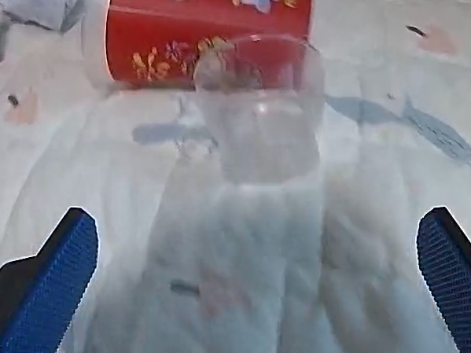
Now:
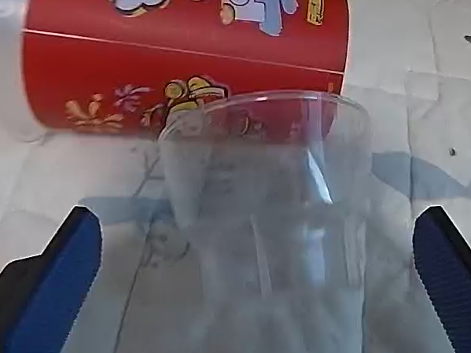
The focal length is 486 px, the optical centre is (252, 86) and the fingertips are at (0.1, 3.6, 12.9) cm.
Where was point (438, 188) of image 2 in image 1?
[379, 117]
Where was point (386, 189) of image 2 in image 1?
[342, 118]
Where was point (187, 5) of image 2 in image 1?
out of view
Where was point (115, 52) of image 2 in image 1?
[168, 21]
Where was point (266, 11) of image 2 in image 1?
out of view
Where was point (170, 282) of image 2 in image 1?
[196, 172]
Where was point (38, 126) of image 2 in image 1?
[109, 77]
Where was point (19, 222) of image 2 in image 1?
[87, 147]
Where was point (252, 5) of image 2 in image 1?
out of view
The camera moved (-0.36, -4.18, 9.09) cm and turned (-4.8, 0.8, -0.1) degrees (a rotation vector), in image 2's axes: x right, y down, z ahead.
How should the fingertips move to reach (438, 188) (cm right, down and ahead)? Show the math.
Same point in image 1: (379, 117)
Lens distortion: noticeable, but triangulation still works here
Corrected for the turn = (379, 117) rotated by (4.8, -0.8, 0.1) degrees = (372, 76)
Disparity in y = 76 - 188 = -112 px
Pixels from centre = 76 - 86 = -10 px
Depth = (focal length * move down - pixels from centre * move ahead) / disparity = (486 * (-4.18) - (-10) * 9.09) / (-112) = (-2031.48 - (-90.9)) / (-112) = -1940.58 / (-112) = 17.3 cm
Right of the camera ~ 7.1 cm
Down from the camera ~ 3.9 cm
Offset = (right, down, depth) - fingertips = (7.1, 3.9, 17.3) - (0.1, 3.6, 12.9) = (7.0, 0.3, 4.4) cm
Between the fingers? no
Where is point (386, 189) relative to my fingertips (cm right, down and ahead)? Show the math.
Same point in image 1: (342, 118)
Lens distortion: small
Corrected for the turn = (342, 118) rotated by (4.8, -0.8, 0.1) degrees = (335, 77)
Disparity in y = 77 - 189 = -112 px
Pixels from centre = 77 - 86 = -9 px
Depth = (focal length * move down - pixels from centre * move ahead) / disparity = (486 * (-4.18) - (-9) * 9.09) / (-112) = (-2031.48 - (-81.81)) / (-112) = -1949.67 / (-112) = 17.4 cm
Right of the camera ~ 5.0 cm
Down from the camera ~ 3.9 cm
Offset = (right, down, depth) - fingertips = (5.0, 3.9, 17.4) - (0.1, 3.6, 12.9) = (4.9, 0.3, 4.5) cm
Between the fingers? no
